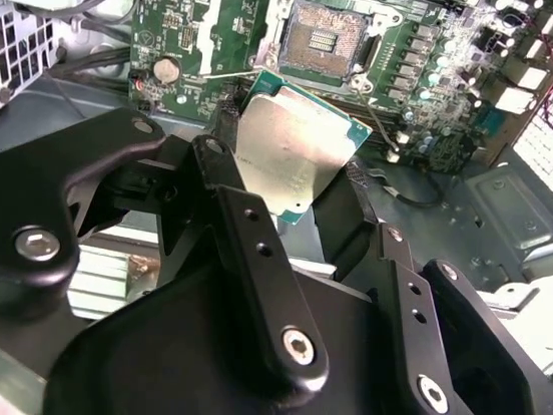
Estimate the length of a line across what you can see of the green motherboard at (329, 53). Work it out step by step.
Physical size ~ 31.2 cm
Opposite edges: (132, 53), (549, 53)
Size in the image = 549 - 132 = 417 px
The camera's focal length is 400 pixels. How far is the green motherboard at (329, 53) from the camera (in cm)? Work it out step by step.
Distance from the camera = focal length * physical size / size in the image = 400 * 31.2 / 417 = 29.9 cm
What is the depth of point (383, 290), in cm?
9.6
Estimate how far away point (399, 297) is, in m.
0.090
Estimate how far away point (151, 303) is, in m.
0.069
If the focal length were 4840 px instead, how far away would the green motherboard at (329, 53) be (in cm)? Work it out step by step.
Distance from the camera = focal length * physical size / size in the image = 4840 * 31.2 / 417 = 362.1 cm
